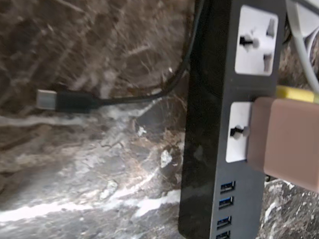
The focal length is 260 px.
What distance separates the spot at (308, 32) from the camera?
19cm
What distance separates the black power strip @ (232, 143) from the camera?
15cm
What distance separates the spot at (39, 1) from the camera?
11cm
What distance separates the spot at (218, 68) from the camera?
14cm
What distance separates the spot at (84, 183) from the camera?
14cm
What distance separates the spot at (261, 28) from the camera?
14cm
